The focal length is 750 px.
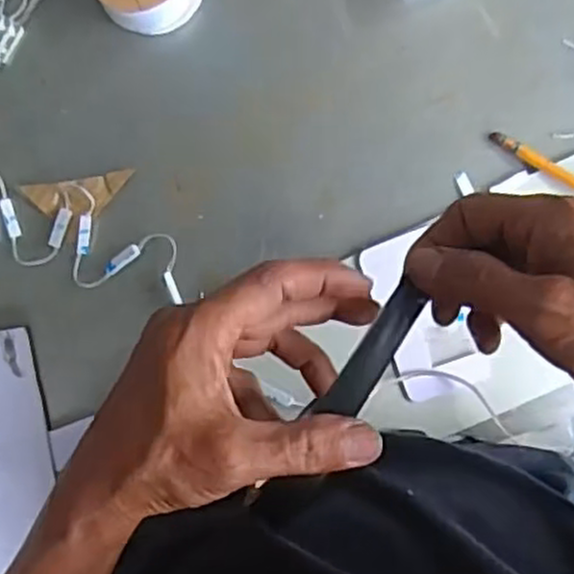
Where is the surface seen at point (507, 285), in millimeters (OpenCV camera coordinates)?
(87, 0, 304)

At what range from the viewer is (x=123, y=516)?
0.992 feet

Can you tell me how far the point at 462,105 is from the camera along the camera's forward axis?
50.5 cm

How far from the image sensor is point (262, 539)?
32.4 cm

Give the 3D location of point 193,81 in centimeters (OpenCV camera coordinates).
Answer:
(-6.1, -13.3, 49.5)

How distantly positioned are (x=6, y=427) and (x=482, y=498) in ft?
1.050

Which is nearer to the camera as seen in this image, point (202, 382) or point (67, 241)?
point (202, 382)

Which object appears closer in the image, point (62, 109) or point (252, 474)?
point (252, 474)

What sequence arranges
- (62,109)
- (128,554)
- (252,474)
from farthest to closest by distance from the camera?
(62,109) > (128,554) > (252,474)

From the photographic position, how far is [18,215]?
1.626 ft

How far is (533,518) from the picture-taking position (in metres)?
0.340

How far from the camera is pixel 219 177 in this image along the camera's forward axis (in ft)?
1.636

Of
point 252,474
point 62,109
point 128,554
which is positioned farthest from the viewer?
point 62,109

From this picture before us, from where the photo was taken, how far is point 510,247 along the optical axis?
329mm

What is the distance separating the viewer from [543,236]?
31.5 cm

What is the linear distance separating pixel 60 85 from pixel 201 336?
0.876ft

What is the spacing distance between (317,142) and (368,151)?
0.034 m

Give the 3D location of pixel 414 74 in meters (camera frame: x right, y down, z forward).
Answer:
(0.082, -0.137, 0.504)

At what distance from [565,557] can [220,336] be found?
0.569ft

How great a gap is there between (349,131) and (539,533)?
282 millimetres

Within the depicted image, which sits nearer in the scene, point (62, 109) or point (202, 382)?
point (202, 382)

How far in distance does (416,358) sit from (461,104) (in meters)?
0.168

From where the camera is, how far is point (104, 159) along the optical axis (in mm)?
501
